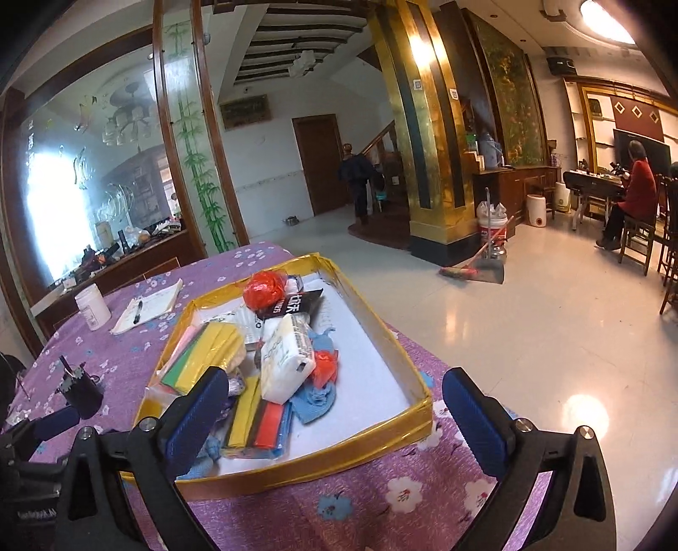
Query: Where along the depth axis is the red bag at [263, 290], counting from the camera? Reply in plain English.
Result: The distance between the lens and the red bag at [263, 290] is 27.2cm.
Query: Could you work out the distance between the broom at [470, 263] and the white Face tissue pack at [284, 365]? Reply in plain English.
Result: The distance separating the broom at [470, 263] and the white Face tissue pack at [284, 365] is roughly 197.3cm.
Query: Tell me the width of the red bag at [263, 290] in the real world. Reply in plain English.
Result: The red bag at [263, 290] is approximately 4.5cm in width.
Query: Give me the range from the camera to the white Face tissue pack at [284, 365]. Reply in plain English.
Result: In this image, the depth of the white Face tissue pack at [284, 365] is roughly 17.2cm.
